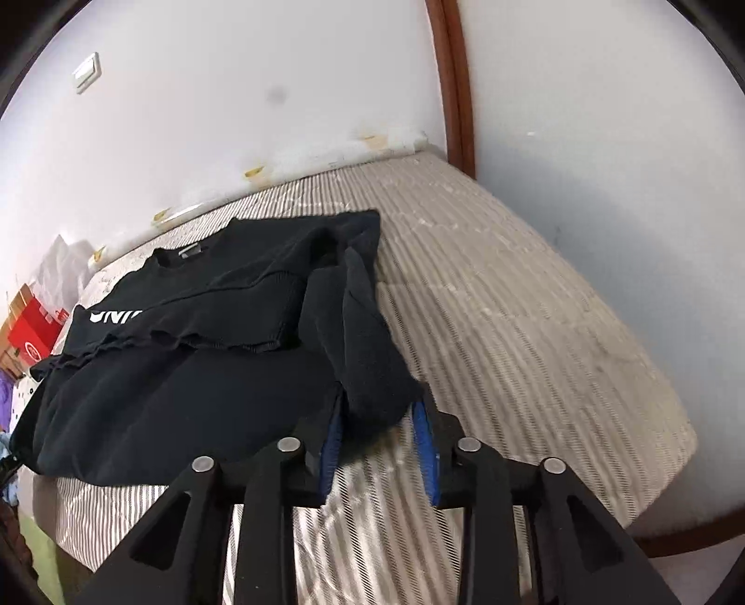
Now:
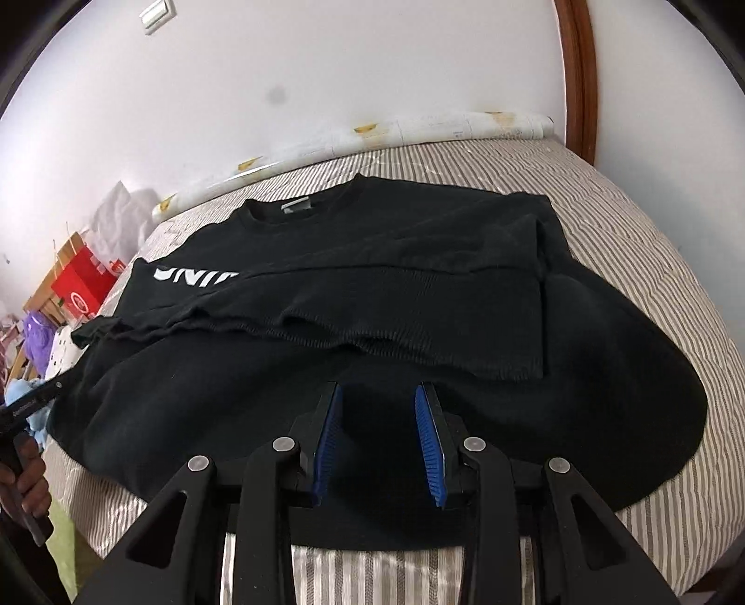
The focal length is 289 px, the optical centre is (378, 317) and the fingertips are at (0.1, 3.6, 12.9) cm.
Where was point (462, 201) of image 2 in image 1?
[303, 229]
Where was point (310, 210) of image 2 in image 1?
[200, 253]
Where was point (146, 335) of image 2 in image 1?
[82, 360]
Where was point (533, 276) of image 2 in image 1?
[299, 279]
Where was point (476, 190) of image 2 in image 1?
[324, 216]
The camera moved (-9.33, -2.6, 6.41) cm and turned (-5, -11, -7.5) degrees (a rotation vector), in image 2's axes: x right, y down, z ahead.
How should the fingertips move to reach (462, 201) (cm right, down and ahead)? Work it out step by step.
Match in image 1: (303, 229)
Lens distortion: too large to triangulate
Estimated depth ≈ 26.9 cm
Right of the camera ≈ 8.6 cm
Down from the camera ≈ -11.8 cm
From the fingertips = (right, down, depth) − fingertips = (8.6, -11.8, 26.9) − (0.1, 3.6, 12.9) = (8.5, -15.4, 14.0) cm
Between the fingers? no
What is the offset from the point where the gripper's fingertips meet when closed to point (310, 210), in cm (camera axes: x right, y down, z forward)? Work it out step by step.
Match in image 1: (200, 253)
Lens distortion: too large to triangulate
Estimated depth ≈ 31.7 cm
Right of the camera ≈ -8.1 cm
Down from the camera ≈ -12.6 cm
From the fingertips = (right, down, depth) − fingertips = (-8.1, -12.6, 31.7) − (0.1, 3.6, 12.9) = (-8.2, -16.2, 18.8) cm
Between the fingers? no
